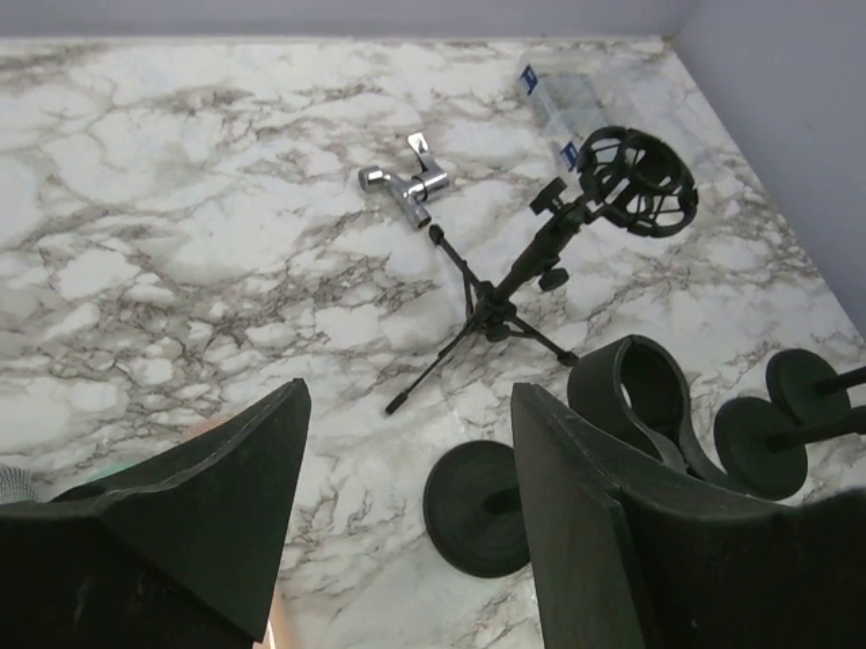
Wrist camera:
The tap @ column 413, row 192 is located 41.4 cm from the end effector's fingertips.
